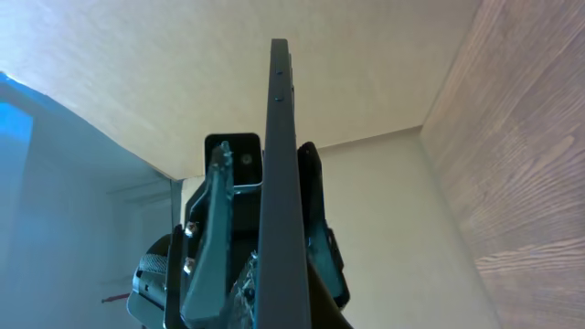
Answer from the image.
(1) Where along the depth axis is the surface at (x=347, y=181), counting from the camera? (Unit: millimetres) No need to be exact. Answer in a sentence.
Solution: The surface at (x=347, y=181) sits about 874 millimeters away.
(2) How much is the distance from the surface at (x=343, y=128) to the surface at (x=547, y=208)? (Unit: millimetres) No need to be exact. Tell me briefly.
Solution: About 458 millimeters apart.
(3) quick q: the surface at (x=85, y=75) farther from cam than the surface at (x=381, y=152)?
Solution: No.
(4) Nearer to camera: the surface at (x=547, y=208), or the surface at (x=343, y=128)? Answer in a sentence.
Solution: I'd say the surface at (x=547, y=208).
(5) What's the distance to the surface at (x=111, y=121) from the camera position? (Unit: millimetres) No need to be exact. Tell me briefly.
Solution: Close to 609 millimeters.
(6) Could you estimate how far the surface at (x=372, y=54) is from the camera? (Unit: millimetres) No need to be exact. Tell me briefly.
Solution: Roughly 561 millimeters from the viewpoint.
